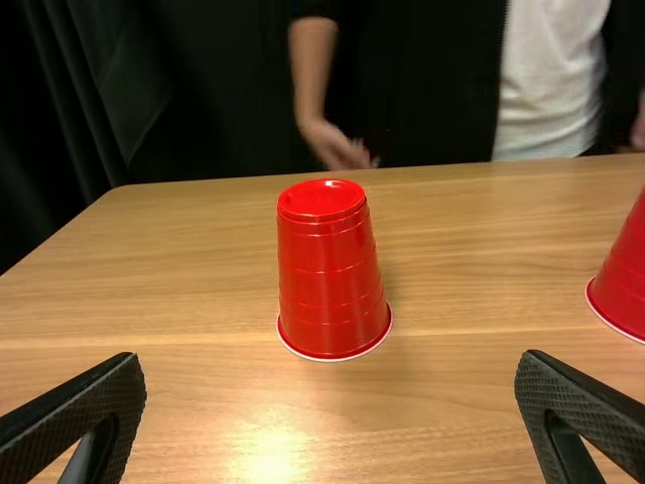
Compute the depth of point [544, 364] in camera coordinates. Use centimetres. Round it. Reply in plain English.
Seen from the camera, point [544, 364] lies at a depth of 7 centimetres.
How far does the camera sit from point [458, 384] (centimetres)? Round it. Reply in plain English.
Looking through the camera, point [458, 384] is about 27 centimetres away.
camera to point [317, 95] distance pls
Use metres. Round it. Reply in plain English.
The range from the camera to point [317, 95] is 0.64 metres.
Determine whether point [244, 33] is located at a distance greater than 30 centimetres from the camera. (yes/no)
yes
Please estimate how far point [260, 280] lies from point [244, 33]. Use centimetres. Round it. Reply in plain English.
The estimated distance from point [244, 33] to point [260, 280] is 46 centimetres.
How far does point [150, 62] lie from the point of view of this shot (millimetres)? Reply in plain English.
Looking through the camera, point [150, 62] is about 631 millimetres away.
